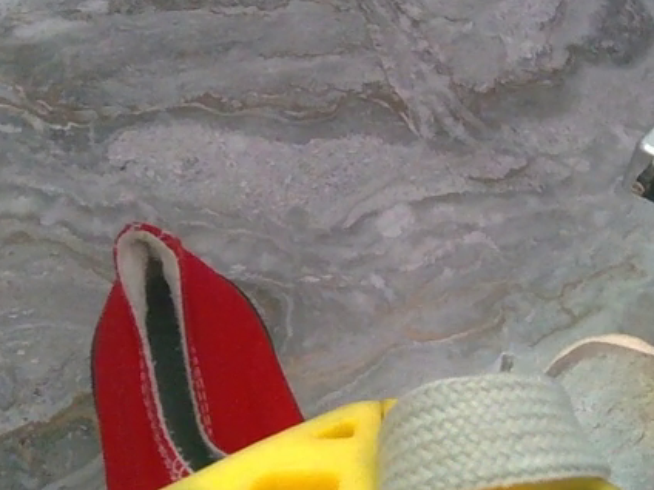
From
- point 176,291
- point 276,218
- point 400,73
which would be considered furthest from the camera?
point 400,73

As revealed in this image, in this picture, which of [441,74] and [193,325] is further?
[441,74]

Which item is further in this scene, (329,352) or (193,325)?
(329,352)

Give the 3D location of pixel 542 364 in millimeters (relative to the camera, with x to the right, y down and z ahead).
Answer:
(100, 55, 277)

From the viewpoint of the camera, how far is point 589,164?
0.349 metres

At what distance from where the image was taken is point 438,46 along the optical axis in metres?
0.387

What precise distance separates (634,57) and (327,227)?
0.274 m

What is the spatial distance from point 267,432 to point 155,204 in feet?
0.450

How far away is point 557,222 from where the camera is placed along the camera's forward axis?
322 millimetres

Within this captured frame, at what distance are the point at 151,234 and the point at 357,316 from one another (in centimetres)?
11.0

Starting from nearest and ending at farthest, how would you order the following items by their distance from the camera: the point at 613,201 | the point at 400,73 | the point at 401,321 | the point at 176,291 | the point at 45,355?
the point at 176,291 → the point at 45,355 → the point at 401,321 → the point at 613,201 → the point at 400,73

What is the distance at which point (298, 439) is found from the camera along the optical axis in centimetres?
8.0

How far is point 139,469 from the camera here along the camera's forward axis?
189 mm

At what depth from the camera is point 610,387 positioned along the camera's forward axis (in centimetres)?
27.5

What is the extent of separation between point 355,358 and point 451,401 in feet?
0.678

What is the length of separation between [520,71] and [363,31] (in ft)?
0.351

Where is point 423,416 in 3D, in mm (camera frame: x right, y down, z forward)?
(10, 18, 64)

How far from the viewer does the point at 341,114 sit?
0.344 metres

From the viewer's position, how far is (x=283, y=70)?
1.169 feet

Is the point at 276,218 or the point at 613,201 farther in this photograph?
the point at 613,201

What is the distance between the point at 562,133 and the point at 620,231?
0.241 ft

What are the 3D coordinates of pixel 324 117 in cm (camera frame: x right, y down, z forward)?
(-0.1, -7.2, 34.1)

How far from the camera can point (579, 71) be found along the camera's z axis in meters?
0.393
